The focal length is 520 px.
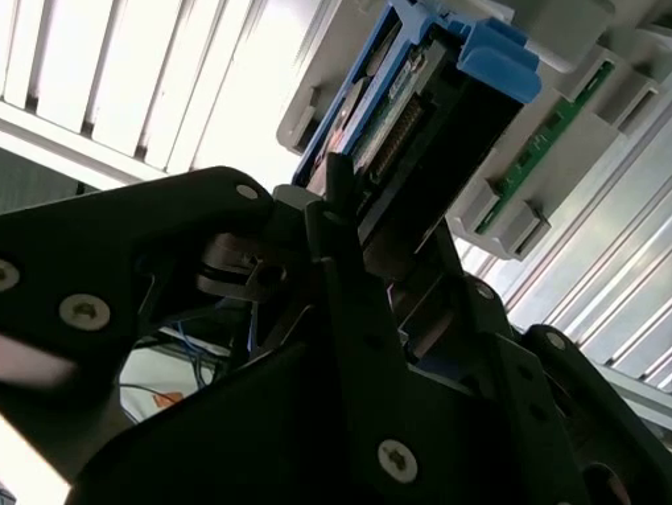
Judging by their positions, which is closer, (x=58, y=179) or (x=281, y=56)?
(x=281, y=56)

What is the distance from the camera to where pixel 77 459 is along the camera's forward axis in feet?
0.214

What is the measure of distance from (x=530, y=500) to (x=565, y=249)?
37.5 centimetres

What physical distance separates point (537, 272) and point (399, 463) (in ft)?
1.273

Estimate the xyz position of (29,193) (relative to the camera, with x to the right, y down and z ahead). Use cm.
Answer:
(-78.9, -15.1, 134.2)

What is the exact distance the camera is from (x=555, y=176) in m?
0.372

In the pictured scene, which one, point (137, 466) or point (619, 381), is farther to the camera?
point (619, 381)

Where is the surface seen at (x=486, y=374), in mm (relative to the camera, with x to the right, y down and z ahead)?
(28, 22, 96)

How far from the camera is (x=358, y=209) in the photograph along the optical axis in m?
0.133

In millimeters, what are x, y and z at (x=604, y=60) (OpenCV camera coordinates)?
(161, -115, 308)

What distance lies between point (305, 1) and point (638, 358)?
410 millimetres

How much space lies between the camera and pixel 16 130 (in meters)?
0.380

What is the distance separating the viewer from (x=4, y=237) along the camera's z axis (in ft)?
0.247

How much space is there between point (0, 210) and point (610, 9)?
5.054ft

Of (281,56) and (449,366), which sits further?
(281,56)

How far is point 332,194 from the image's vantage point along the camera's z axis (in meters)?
0.130

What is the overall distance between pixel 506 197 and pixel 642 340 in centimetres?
21.6

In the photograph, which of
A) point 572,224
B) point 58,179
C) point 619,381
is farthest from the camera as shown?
point 58,179

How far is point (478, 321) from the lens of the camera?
0.364 feet

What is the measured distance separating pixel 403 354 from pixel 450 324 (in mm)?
37

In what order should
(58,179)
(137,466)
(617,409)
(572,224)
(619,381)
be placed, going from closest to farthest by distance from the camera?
1. (137,466)
2. (617,409)
3. (572,224)
4. (619,381)
5. (58,179)

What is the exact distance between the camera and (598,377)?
0.116 meters

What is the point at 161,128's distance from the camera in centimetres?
37.3
